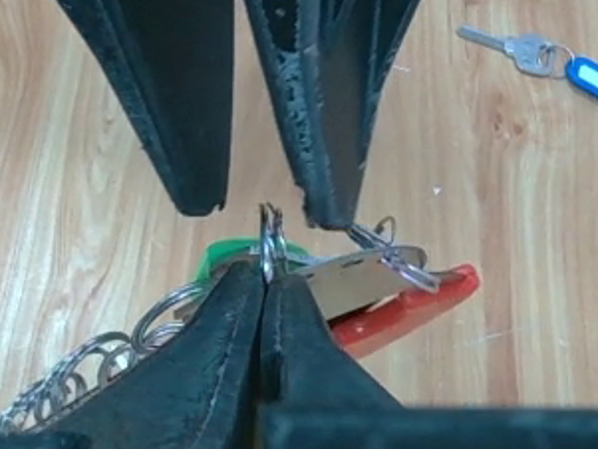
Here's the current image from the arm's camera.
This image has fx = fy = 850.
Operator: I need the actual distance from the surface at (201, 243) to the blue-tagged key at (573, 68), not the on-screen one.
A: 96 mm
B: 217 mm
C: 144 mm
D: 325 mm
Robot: B
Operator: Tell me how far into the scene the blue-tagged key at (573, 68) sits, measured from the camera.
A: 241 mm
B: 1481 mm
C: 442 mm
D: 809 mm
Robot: C
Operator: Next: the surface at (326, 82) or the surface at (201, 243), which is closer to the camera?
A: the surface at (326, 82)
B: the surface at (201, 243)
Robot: A
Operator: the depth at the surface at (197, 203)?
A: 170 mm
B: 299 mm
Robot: A
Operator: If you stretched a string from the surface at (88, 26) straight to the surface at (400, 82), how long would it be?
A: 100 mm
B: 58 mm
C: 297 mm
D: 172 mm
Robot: C
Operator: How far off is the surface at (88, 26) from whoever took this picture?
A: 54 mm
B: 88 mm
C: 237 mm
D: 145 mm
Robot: D
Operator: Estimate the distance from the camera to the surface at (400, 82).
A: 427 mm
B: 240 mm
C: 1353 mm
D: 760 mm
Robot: A
